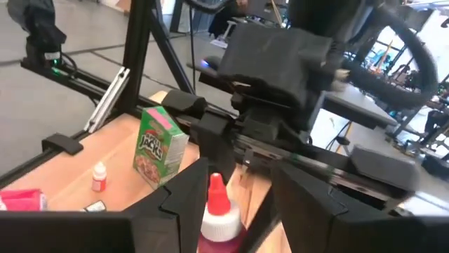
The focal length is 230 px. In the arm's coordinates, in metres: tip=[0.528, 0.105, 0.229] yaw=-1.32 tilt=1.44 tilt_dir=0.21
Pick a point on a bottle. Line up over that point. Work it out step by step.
Bottle: at (215, 215)
Going straight down, the gripper lands at: (205, 242)
Error right in the image ≈ 0.002 m
Error up in the image ≈ 0.013 m
Image right, in the arm's axes = (cos(yaw), sin(yaw)) = (cos(-1.32), sin(-1.32)) = (0.248, -0.969)
Image up, in the arm's axes = (-sin(yaw), cos(yaw)) = (0.969, 0.248)
Move = error right × image right + error up × image up = 0.002 × (0.248, -0.969) + 0.013 × (0.969, 0.248) = (0.013, 0.001) m
Target = tip + move = (0.528, 0.105) + (0.013, 0.001) = (0.541, 0.106) m
Length of the move = √(0.013² + 0.001²) = 0.013 m
Lined up already (within 0.02 m)? 0.013 < 0.02, so yes
